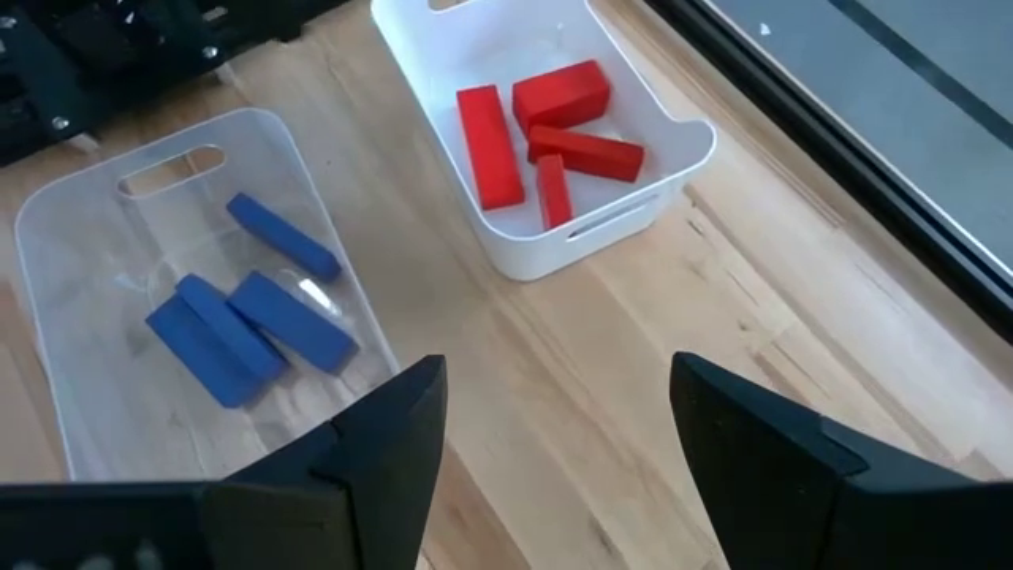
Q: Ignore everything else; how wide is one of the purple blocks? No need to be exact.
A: Approx. 24 millimeters
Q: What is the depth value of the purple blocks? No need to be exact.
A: Approx. 300 millimeters
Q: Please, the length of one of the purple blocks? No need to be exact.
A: Approx. 79 millimeters
